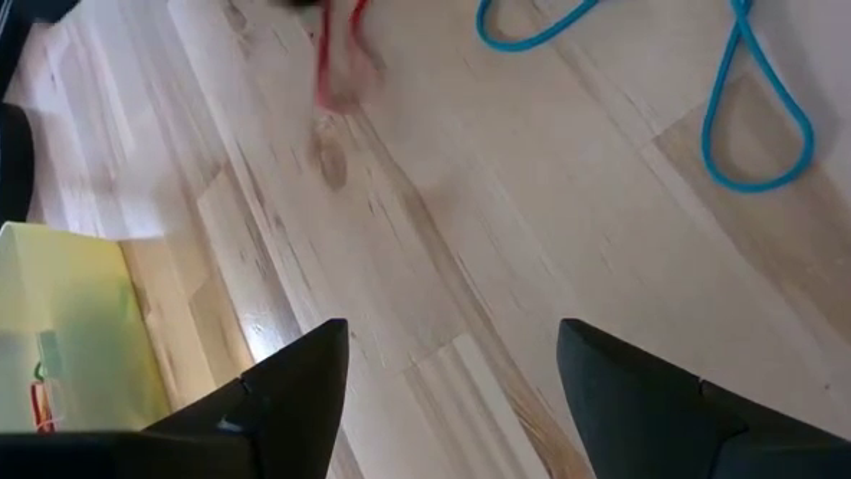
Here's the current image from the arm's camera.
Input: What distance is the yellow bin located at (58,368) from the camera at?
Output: 0.282 m
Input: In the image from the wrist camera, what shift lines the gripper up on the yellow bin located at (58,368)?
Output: left by 0.233 m / down by 0.102 m
